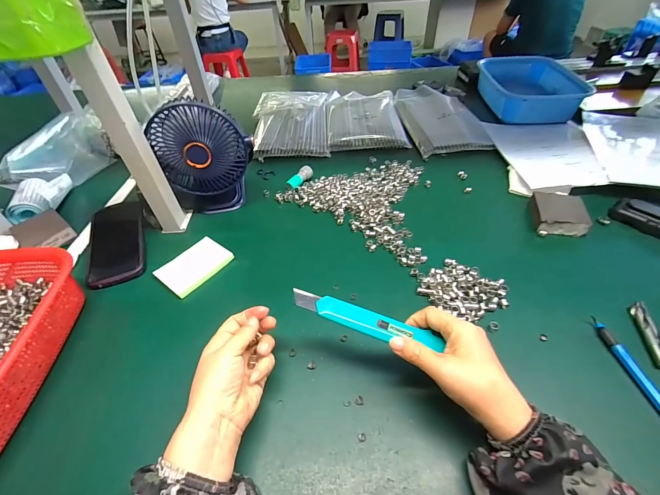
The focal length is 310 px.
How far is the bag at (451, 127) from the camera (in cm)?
76.4
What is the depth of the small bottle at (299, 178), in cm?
60.0
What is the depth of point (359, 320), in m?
0.30
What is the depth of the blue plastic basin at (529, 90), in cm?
80.8
